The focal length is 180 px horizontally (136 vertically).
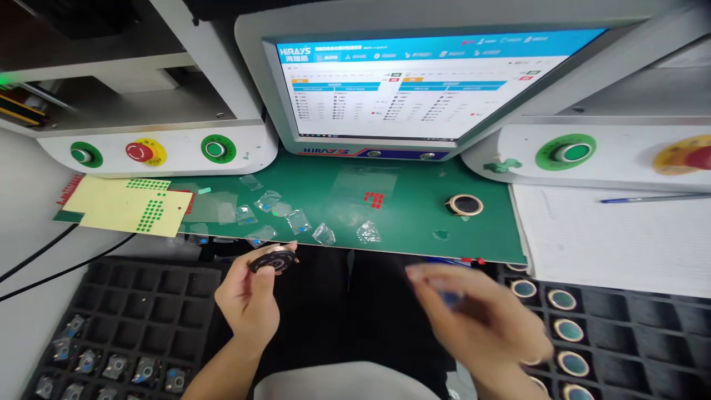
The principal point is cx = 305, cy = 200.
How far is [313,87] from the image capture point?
0.18m

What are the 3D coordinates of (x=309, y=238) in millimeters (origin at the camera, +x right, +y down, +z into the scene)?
(6, 83, 289)

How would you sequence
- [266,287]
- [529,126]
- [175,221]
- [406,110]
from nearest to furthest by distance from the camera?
1. [266,287]
2. [406,110]
3. [529,126]
4. [175,221]

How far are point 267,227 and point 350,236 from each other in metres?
0.14

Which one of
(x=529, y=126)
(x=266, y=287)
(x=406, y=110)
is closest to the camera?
(x=266, y=287)

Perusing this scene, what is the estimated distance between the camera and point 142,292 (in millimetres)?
396

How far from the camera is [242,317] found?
0.505 feet

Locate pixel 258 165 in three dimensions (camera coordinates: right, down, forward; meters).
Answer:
(-0.084, -0.081, 0.314)

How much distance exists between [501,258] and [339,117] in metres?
0.35

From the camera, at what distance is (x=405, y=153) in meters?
0.28

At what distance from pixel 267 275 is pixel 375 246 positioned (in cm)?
18.3

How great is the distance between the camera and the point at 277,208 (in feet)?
1.02

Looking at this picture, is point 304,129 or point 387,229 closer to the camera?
point 304,129

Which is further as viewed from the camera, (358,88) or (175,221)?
(175,221)

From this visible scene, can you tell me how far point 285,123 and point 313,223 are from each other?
0.659ft

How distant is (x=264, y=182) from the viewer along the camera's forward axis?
1.084 ft

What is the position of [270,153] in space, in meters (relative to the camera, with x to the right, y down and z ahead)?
(-0.064, -0.111, 0.319)

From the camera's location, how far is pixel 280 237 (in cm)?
29.4

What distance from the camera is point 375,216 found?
29.0 cm

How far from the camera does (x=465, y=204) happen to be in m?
0.27

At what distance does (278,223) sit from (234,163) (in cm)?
15.6

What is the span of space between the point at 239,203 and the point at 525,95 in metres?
0.38

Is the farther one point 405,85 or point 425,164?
point 425,164
